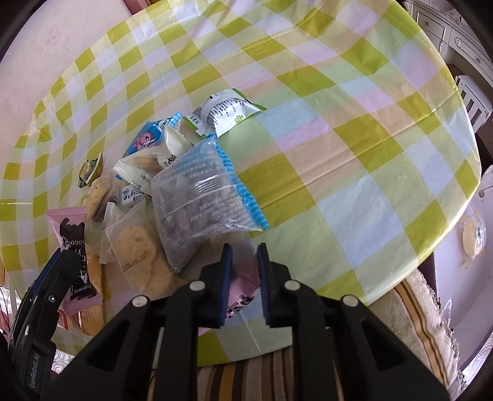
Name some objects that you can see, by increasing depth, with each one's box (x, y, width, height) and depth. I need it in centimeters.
- clear blue-edged snack bag: [151, 135, 118, 137]; 11.8 cm
- white snack packet: [104, 201, 80, 98]; 12.6 cm
- clear blue-edged snack bag: [123, 112, 59, 45]; 15.1 cm
- white snack packet: [99, 202, 26, 62]; 15.8 cm
- white green snack packet: [183, 88, 84, 49]; 16.1 cm
- white snack packet: [122, 184, 27, 23]; 16.8 cm

